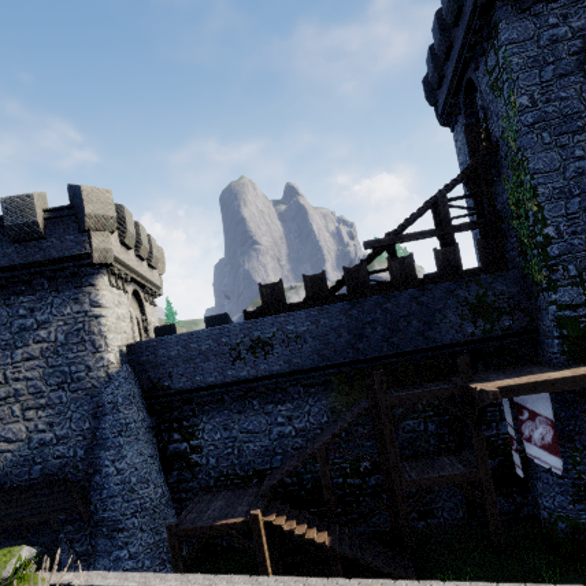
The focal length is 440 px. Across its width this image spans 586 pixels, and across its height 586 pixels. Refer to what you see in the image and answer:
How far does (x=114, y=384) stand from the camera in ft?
59.4

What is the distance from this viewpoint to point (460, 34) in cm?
2105

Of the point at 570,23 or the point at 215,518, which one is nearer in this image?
the point at 215,518

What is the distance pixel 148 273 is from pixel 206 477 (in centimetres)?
1241

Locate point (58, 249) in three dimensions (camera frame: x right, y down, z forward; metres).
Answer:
(-9.85, -1.70, 18.39)

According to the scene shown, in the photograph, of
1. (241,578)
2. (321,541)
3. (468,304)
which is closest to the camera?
(241,578)

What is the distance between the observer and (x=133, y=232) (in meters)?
21.9

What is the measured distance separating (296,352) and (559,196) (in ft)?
38.1

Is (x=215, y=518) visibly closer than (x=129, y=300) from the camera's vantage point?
Yes

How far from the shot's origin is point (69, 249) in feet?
60.4

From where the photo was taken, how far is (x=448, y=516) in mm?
18248

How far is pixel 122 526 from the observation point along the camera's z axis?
16.6 metres

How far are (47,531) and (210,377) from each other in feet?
30.5

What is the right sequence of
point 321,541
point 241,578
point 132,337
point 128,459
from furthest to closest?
point 132,337
point 128,459
point 321,541
point 241,578

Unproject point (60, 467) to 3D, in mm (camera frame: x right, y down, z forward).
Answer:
(-9818, 7414, 17512)

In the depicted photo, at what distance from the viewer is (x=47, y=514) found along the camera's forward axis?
53.8 feet

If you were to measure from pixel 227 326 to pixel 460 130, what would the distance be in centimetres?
1687

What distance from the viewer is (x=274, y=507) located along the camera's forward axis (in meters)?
15.2

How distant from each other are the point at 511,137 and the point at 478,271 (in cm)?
539

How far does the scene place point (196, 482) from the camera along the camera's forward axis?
19.4 m

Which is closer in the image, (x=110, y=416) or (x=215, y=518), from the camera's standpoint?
(x=215, y=518)

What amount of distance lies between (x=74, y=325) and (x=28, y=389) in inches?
131

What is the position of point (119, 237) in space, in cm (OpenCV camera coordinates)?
(-822, -250, 2090)
